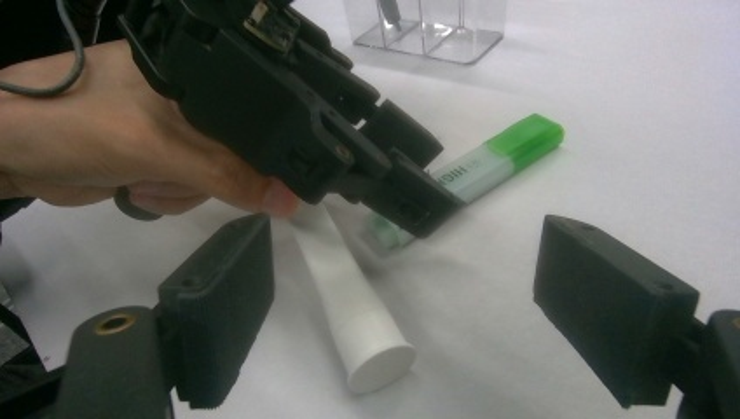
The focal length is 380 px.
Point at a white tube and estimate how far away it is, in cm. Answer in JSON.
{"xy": [374, 348], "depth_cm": 12.9}
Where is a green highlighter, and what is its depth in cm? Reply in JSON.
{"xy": [531, 138], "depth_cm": 20.5}
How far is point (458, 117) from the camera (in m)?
0.253
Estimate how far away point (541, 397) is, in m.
0.133
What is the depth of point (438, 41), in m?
0.294
